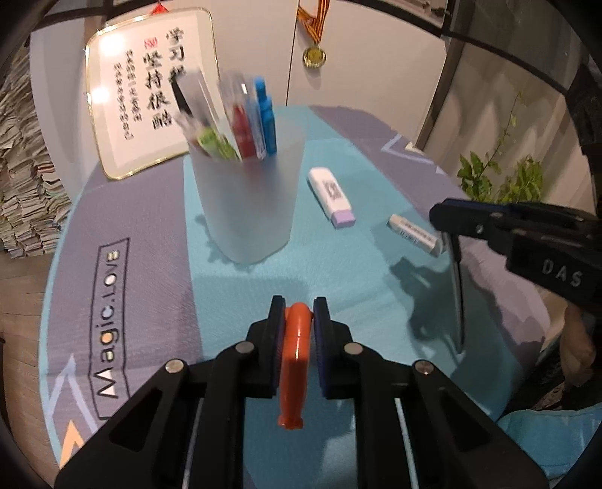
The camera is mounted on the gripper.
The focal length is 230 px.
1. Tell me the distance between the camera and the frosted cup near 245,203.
Around 13.0 centimetres
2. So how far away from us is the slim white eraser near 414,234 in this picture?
Around 21.1 centimetres
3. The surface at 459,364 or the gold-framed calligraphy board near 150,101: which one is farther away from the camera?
The gold-framed calligraphy board near 150,101
